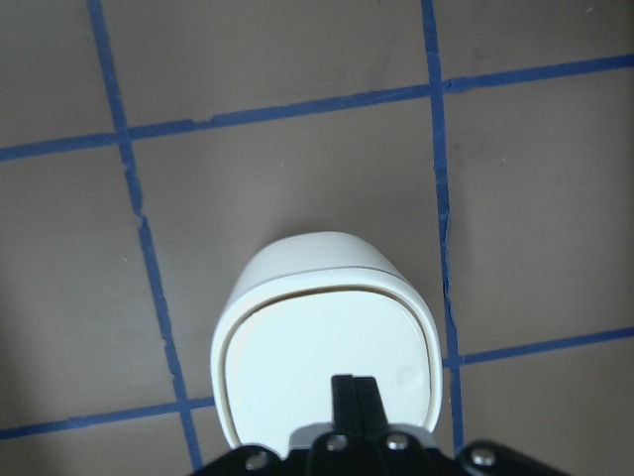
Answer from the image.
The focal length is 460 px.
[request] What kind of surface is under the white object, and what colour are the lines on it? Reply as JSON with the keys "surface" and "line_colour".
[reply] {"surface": "grey, flat surface", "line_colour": "blue"}
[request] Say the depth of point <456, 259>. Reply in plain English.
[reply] In this image, the depth of point <456, 259> is roughly 39.1 cm.
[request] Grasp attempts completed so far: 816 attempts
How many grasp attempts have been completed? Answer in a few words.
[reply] 816 attempts
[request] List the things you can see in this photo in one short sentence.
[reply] There is a white rounded object, a grey surface marked with blue lines, and part of a black gripper.
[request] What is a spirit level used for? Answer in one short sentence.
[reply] A spirit level is used to check whether a surface is perfectly horizontal or vertical.
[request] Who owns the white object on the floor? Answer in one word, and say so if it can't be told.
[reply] Unknown
